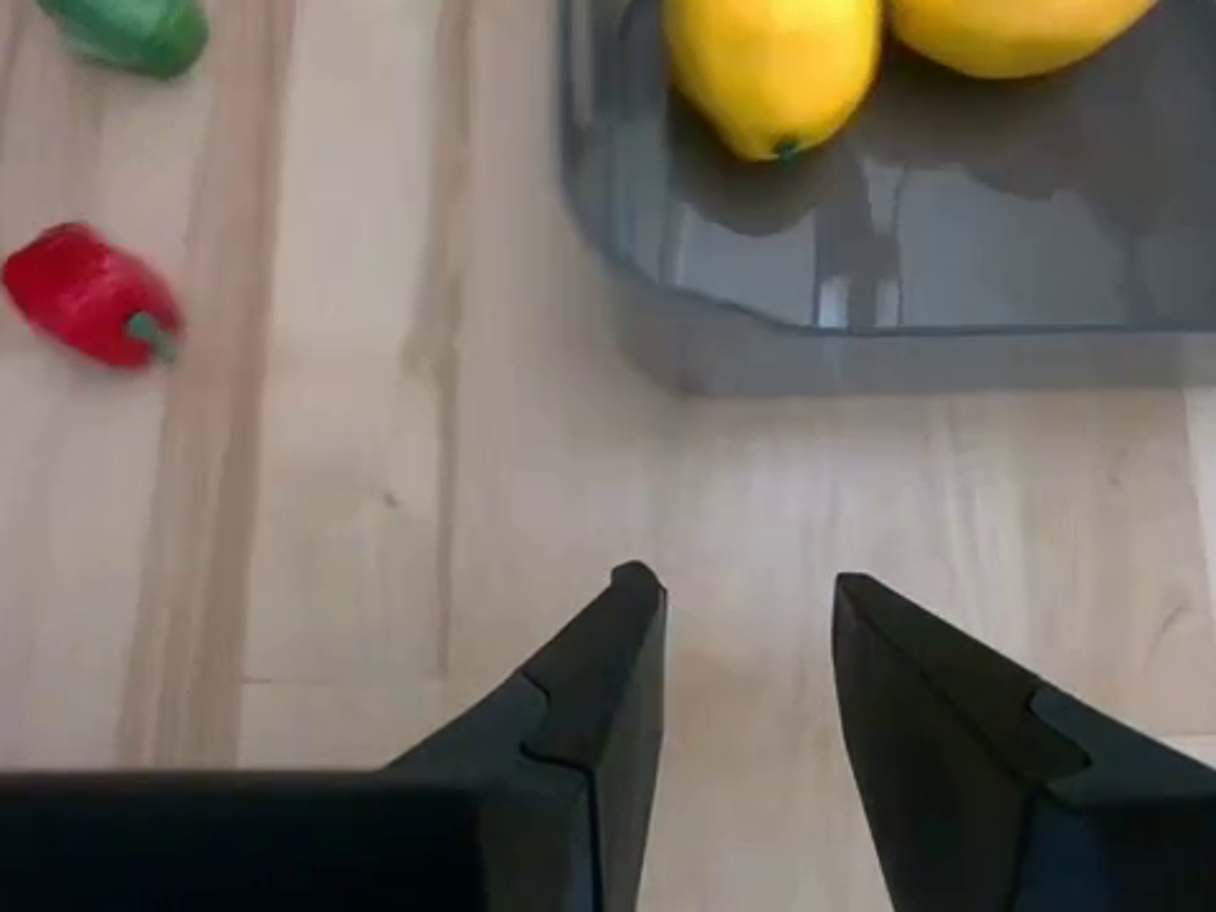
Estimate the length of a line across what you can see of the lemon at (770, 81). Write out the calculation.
Real size ≈ 4.5 cm
Opposite edges: (675, 81), (870, 81)
Size in the image = 870 − 675 = 195 px
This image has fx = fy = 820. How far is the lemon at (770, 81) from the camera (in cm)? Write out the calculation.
Distance = focal length × real size ÷ size in the image = 820 × 4.5 ÷ 195 = 18.9 cm
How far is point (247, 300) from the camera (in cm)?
20.5
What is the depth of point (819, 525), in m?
0.202
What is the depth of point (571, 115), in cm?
21.8
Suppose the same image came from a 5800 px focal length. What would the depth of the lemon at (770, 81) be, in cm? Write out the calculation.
Distance = focal length × real size ÷ size in the image = 5800 × 4.5 ÷ 195 = 133.8 cm
